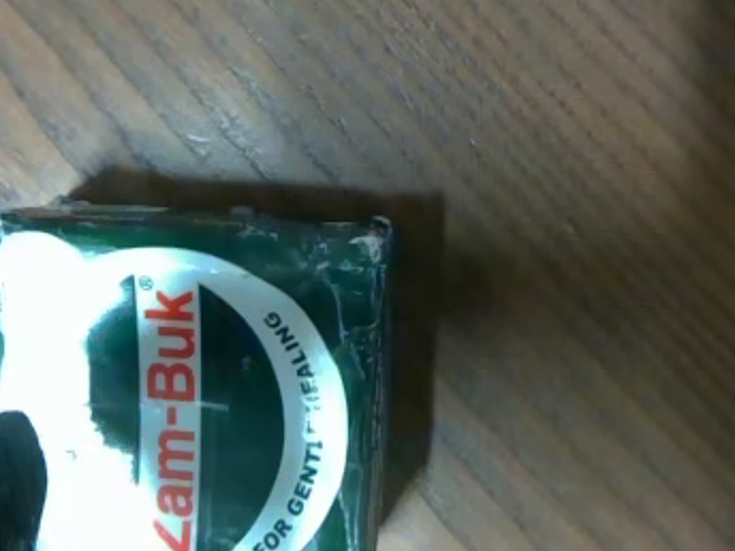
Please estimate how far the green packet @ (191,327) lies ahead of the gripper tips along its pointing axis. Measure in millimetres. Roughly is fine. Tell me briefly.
Something like 14 mm.

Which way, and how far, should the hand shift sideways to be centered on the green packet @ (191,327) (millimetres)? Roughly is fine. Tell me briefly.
27 mm left, approximately.

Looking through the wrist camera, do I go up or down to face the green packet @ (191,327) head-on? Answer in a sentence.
Head up to aim at the green packet @ (191,327).

